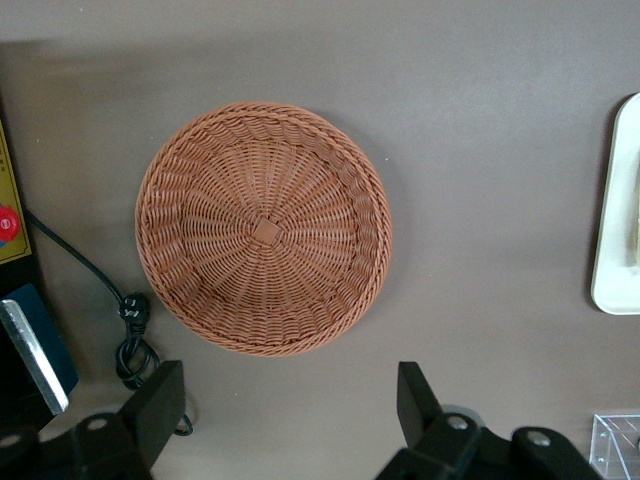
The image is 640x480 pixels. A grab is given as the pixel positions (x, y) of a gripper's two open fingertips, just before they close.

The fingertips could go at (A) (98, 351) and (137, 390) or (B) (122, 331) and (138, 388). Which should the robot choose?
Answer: B

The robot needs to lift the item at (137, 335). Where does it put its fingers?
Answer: [[109, 347], [160, 327]]

